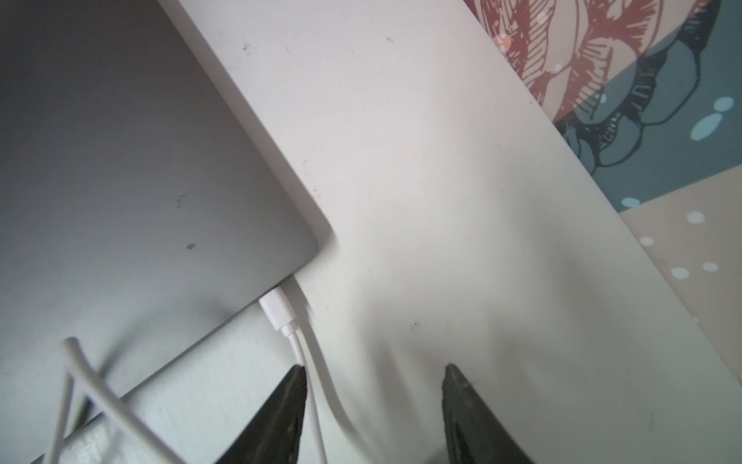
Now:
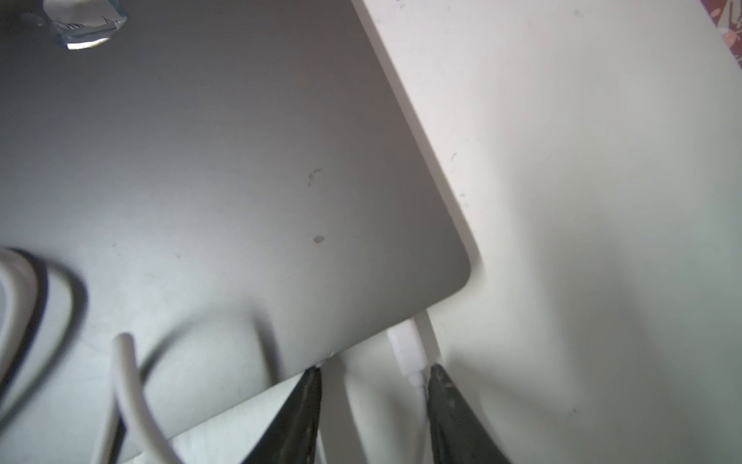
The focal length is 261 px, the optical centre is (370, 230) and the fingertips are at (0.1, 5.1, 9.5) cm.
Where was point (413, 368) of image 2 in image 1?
[283, 323]
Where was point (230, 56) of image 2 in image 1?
[97, 120]
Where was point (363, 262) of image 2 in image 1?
[232, 255]
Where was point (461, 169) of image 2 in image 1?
[312, 171]
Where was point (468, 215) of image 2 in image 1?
[321, 204]
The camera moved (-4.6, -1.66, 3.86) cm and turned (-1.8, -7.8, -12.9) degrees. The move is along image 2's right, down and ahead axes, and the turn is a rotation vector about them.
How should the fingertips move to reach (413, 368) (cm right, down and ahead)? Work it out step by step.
Same point in image 1: (283, 323)
Lens distortion: small
With the camera's turn undone = (283, 323) rotated by (1.8, 7.8, 12.9) degrees = (305, 294)
Parallax in x = 305 − 413 = -108 px
Pixels from centre = 305 − 370 = -65 px
Depth = (focal length × move right − pixels from centre × move ahead) ÷ parallax = (261 × (-4.6) − (-65) × 3.86) ÷ (-108) = (-1200.6 − (-250.9)) ÷ (-108) = -949.7 ÷ (-108) = 8.8 cm
Right of the camera ≈ 1.4 cm
Down from the camera ≈ 4.4 cm
Offset = (right, down, depth) − fingertips = (1.4, 4.4, 8.8) − (0.1, 5.1, 9.5) = (1.3, -0.7, -0.7) cm
Between the fingers? yes
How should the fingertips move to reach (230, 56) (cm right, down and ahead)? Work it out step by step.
Same point in image 1: (97, 120)
Lens distortion: small
With the camera's turn undone = (97, 120) rotated by (1.8, 7.8, 12.9) degrees = (186, 74)
Parallax in x = 186 − 230 = -44 px
Pixels from centre = 186 − 370 = -184 px
Depth = (focal length × move right − pixels from centre × move ahead) ÷ parallax = (261 × (-4.6) − (-184) × 3.86) ÷ (-44) = (-1200.6 − (-710.24)) ÷ (-44) = -490.36 ÷ (-44) = 11.1 cm
Right of the camera ≈ -6.0 cm
Down from the camera ≈ -6.9 cm
Offset = (right, down, depth) − fingertips = (-6.0, -6.9, 11.1) − (0.1, 5.1, 9.5) = (-6.1, -12.0, 1.6) cm
Between the fingers? no
